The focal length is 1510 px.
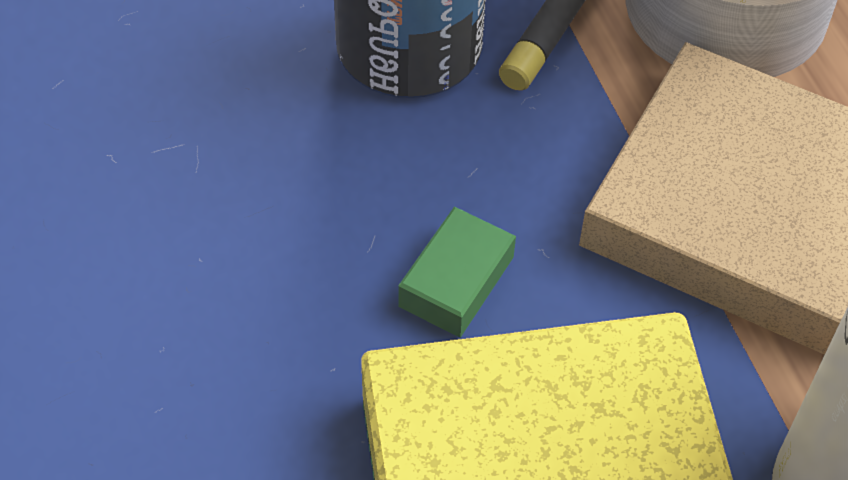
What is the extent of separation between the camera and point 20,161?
0.520 m

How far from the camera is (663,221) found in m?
0.484

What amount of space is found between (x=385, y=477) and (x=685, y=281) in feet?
0.419

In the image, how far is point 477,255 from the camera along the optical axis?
0.484 metres

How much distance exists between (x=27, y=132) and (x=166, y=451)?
13.6cm

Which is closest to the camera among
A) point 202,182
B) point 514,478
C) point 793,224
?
point 514,478

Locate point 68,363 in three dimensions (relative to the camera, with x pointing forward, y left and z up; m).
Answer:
(0.476, 0.112, -0.039)

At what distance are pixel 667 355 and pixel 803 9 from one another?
14.7 cm

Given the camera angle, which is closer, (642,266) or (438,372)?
(438,372)

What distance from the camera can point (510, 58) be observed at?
0.535 metres

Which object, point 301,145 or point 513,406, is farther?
point 301,145

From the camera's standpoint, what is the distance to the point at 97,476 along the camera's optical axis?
0.454 meters

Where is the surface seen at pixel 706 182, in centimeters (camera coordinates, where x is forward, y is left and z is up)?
(49.3, -9.2, 1.9)

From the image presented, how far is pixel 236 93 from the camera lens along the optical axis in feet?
1.767

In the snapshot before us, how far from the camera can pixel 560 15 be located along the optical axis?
1.792ft

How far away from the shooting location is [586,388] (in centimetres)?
43.8

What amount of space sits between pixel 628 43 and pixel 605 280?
0.342 ft

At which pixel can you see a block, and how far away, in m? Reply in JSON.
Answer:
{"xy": [456, 271], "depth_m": 0.480}
